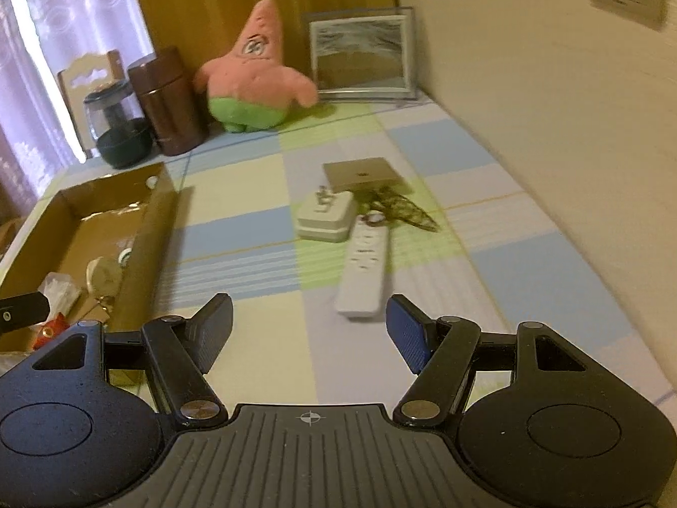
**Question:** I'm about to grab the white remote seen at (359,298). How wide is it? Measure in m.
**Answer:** Maybe 0.039 m.

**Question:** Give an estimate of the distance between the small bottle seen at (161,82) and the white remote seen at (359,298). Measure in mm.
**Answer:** About 525 mm.

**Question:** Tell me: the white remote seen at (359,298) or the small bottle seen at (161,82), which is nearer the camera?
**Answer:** Looks like the white remote.

